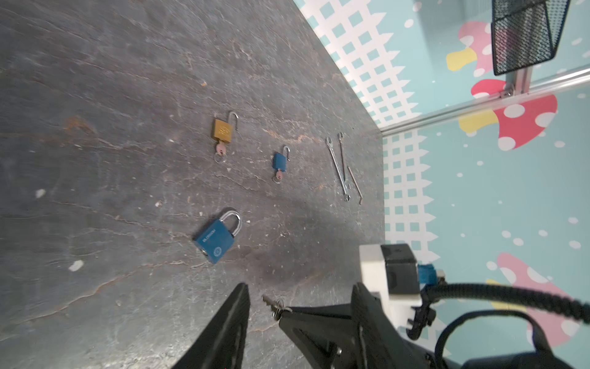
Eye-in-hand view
<question>Please indicate whether the gripper jaws are to the right or left of the brass padlock at pixel (222,129) in the image.</question>
<answer>Right</answer>
<question>To close up the space between the gripper and the small blue padlock at pixel (280,163), which way should the gripper move sideways?</question>
<answer>Left</answer>
<question>Is a 40 cm forward movement of the gripper going to undershoot the small blue padlock at pixel (280,163) with the fingertips? (Y/N)</question>
<answer>N</answer>
